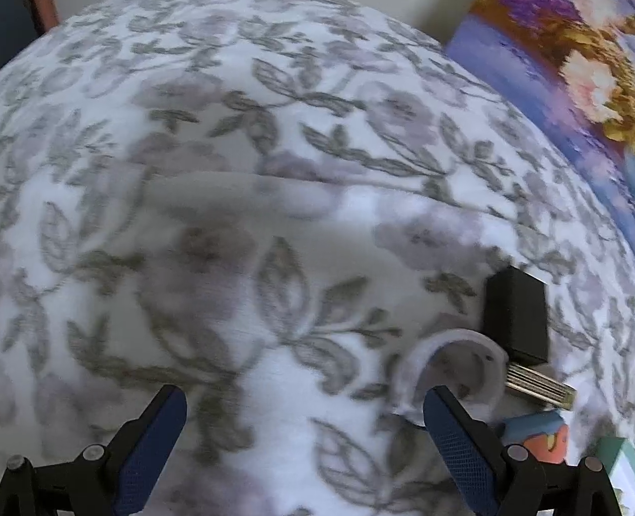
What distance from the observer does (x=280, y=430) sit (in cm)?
12.3

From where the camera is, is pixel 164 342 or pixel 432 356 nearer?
pixel 164 342

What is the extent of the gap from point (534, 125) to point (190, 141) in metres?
0.34

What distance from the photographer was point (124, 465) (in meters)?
0.05

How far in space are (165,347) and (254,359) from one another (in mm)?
43

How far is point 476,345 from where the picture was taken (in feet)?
0.43

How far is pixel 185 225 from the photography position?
0.484ft

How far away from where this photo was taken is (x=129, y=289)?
13.2 centimetres

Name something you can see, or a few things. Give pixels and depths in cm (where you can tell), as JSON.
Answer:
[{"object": "blanket", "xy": [204, 209], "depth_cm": 15.2}, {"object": "watch band", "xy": [542, 386]}]

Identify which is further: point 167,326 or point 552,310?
point 552,310

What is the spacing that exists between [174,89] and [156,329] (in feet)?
0.56

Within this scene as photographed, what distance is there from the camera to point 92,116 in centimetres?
16.8

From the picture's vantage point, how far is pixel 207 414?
0.12m

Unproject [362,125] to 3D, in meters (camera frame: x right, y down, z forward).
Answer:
(0.031, -0.091, 0.197)

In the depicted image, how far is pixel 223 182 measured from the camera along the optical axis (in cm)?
15.4

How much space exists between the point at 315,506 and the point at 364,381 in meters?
0.07

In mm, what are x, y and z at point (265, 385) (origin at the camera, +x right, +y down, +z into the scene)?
(-23, 57, 129)

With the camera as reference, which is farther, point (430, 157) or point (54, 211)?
point (430, 157)
